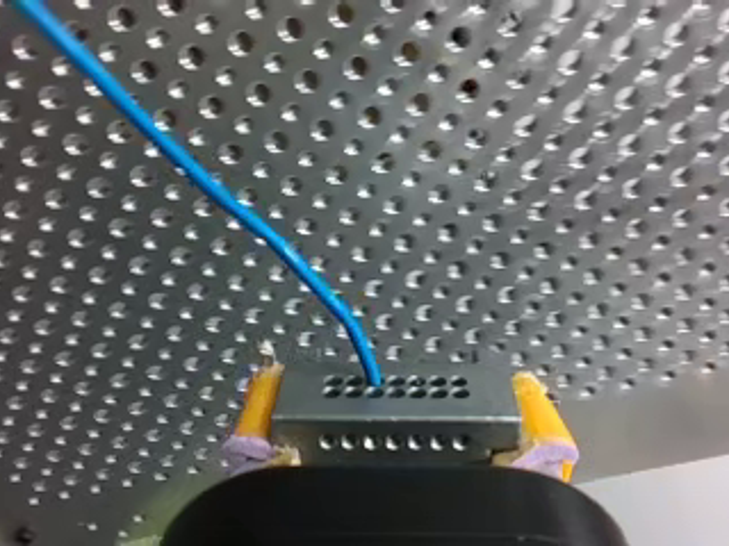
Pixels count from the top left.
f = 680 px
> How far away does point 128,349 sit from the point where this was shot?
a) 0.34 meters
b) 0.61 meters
a) 0.34 meters
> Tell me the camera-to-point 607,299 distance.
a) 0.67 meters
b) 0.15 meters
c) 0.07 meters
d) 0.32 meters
d) 0.32 meters
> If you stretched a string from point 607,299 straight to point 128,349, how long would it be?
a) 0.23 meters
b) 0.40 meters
a) 0.23 meters
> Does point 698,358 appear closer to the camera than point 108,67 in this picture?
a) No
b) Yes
a) No
